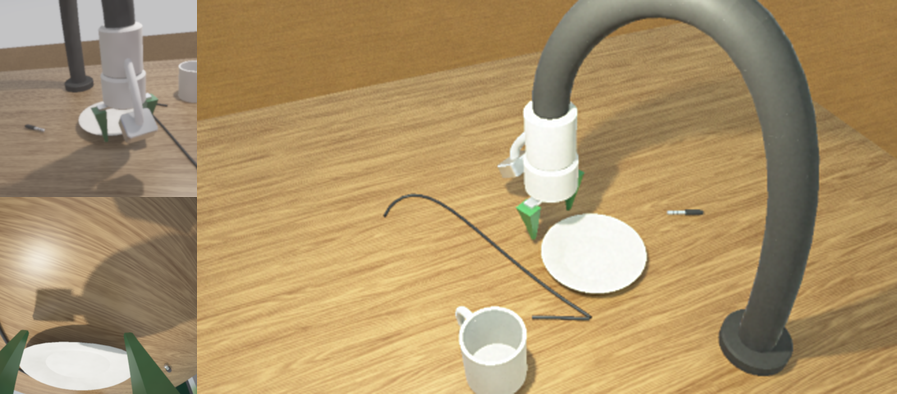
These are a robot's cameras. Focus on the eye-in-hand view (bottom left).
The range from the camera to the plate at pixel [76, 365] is 13.6 centimeters.
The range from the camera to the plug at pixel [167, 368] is 17.5 centimeters.
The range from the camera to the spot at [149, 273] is 8.2 centimeters.
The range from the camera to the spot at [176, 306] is 10.2 centimeters.
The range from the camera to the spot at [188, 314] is 11.2 centimeters.
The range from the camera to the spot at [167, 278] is 8.6 centimeters.
